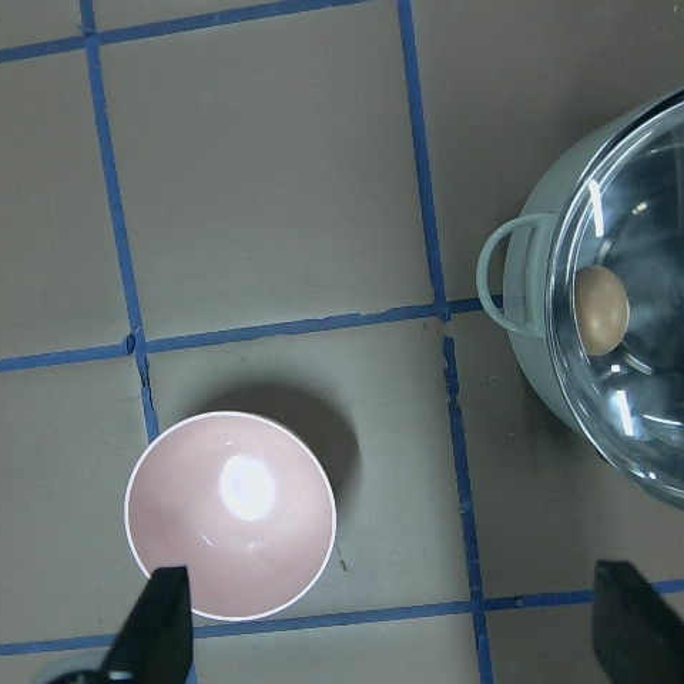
The lid @ (679, 207) is the target. How far do I shift sideways and vertically to align? Measure in cm. Answer in a sentence.
Shift it 22.0 centimeters to the right and 11.8 centimeters up.
The egg @ (603, 305) is the target. How far do I shift sideways and vertically to align? Measure in cm. Answer in a sentence.
Shift it 15.6 centimeters to the right and 5.2 centimeters up.
What side-to-side motion aligns the claw with the bowl @ (228, 502)? Measure in cm. Tell me briefly.
Approximately 10.0 centimeters to the left.
The lid @ (679, 207) — how far ahead of the fingertips along the approach axis? Measure in cm. Tell me briefly.
About 30.9 centimeters along the axis.
